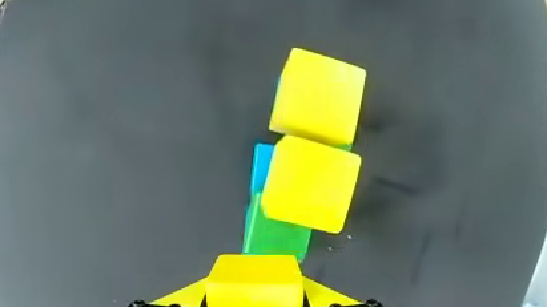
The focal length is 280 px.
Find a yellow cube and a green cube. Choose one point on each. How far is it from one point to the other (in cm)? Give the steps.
Yellow cube: pixel (320, 88), depth ~ 9.8 cm
Green cube: pixel (266, 235), depth ~ 12.9 cm
Offset across the image ~ 6.3 cm
Depth offset = 12.9 - 9.8 = 3.1 cm
Total distance = sqrt(offset across the image**2 + depth offset**2) = sqrt(6.3**2 + 3.1**2) = 7.0 cm
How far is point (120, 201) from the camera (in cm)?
18.3
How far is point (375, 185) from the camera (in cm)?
19.0
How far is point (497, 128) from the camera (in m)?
0.192
